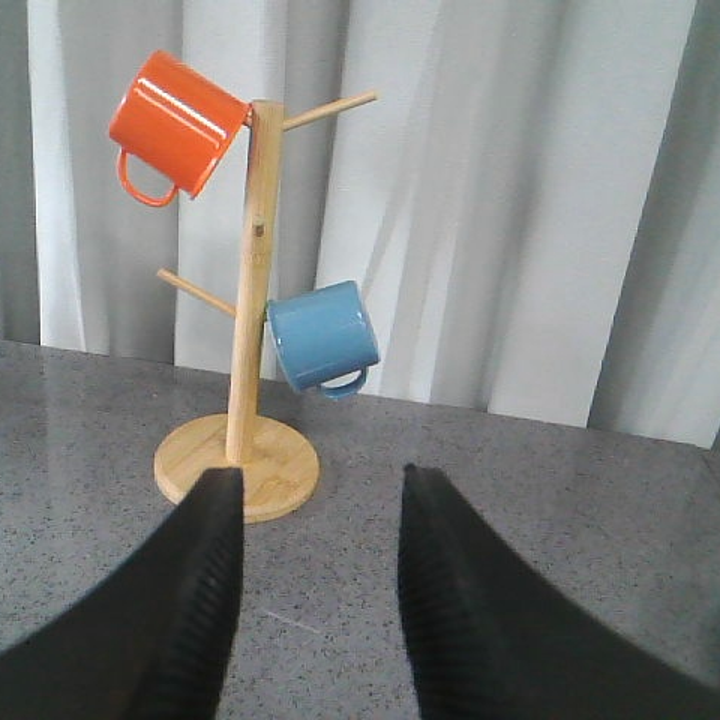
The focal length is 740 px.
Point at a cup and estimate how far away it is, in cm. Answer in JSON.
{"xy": [323, 336], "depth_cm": 52.6}
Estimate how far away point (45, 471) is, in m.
0.58
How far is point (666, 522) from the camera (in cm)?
60.9
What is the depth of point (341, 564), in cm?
52.3
